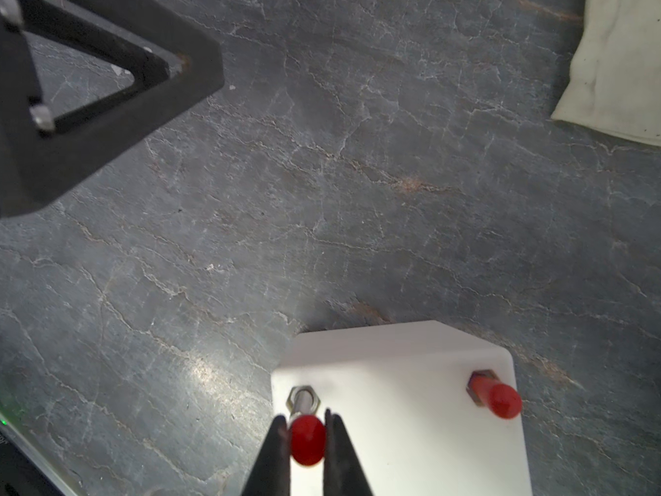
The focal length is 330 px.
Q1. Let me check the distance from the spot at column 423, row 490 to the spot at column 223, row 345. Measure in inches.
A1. approx 6.7 in

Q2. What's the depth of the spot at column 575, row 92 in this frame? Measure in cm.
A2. Around 26.2 cm.

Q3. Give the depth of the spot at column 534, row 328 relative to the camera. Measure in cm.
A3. The camera is 26.1 cm from the spot at column 534, row 328.

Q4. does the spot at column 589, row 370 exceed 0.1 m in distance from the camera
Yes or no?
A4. yes

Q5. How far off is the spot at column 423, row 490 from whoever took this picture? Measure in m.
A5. About 0.147 m from the camera.

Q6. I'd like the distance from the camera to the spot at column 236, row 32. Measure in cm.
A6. 28.4 cm or so.

